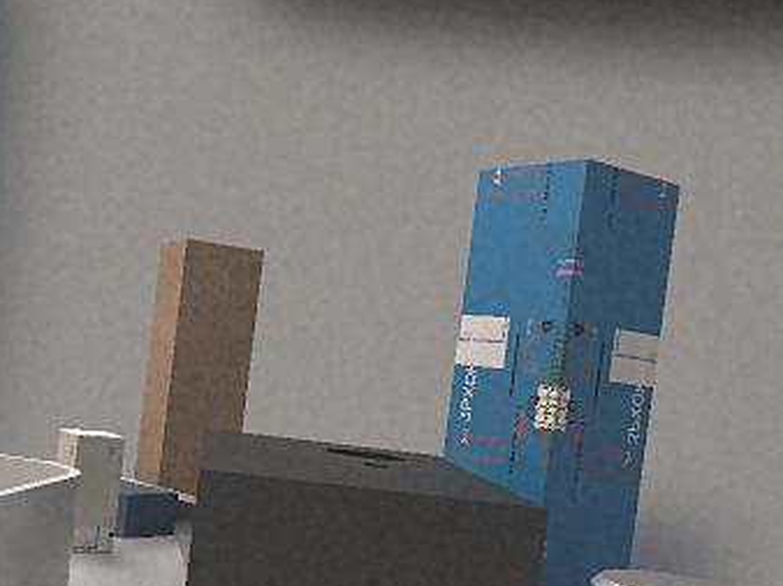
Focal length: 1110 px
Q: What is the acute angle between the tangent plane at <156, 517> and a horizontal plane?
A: about 90°
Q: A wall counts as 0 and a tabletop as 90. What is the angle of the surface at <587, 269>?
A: about 0°
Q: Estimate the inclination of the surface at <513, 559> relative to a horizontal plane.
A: about 90°
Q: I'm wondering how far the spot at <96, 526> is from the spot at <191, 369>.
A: about 19.0 cm
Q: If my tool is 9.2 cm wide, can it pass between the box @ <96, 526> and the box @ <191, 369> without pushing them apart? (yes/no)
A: yes
